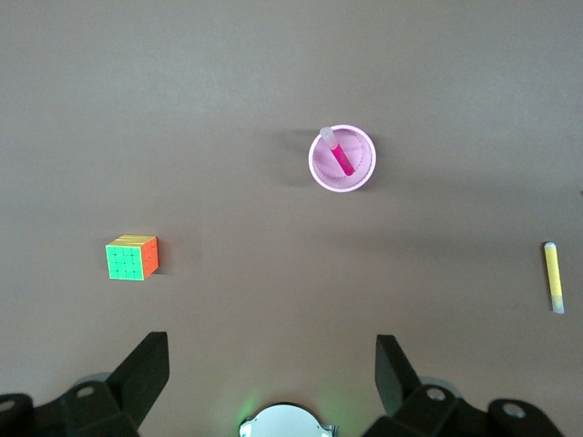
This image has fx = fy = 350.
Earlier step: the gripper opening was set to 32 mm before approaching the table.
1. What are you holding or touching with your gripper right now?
Nothing visible.
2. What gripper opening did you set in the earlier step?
32 mm
3. distance from the pink cup at 342,158 to the cube at 133,259? Measure in centimeters.
36.6
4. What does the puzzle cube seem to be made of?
It seems to be made of plastic.
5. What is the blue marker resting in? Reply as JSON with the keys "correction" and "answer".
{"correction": "The marker is pink, not blue.", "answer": "a round, pale pink container"}
